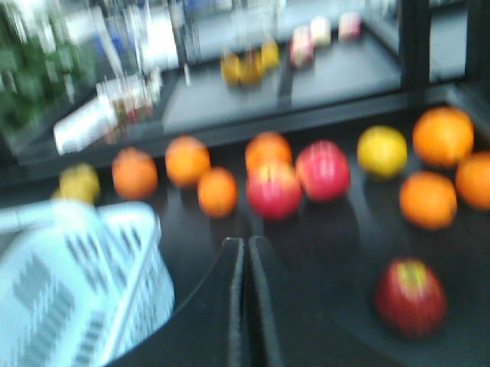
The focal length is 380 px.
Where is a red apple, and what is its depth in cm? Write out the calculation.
Pixel: (410, 297)
Edges: (392, 326), (432, 271)
Span in the image = sqrt((432 - 392)^2 + (326 - 271)^2) = 68 px
Physical span ≈ 7.4 cm
Depth = focal length * physical span / span in the image = 380 * 7.4 / 68 = 41.4 cm
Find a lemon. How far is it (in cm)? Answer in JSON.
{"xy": [381, 144], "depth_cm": 64.3}
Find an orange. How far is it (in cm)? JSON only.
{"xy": [427, 194], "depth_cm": 52.9}
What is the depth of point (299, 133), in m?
0.808
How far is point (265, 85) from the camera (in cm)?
125.8
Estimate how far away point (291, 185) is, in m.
0.620
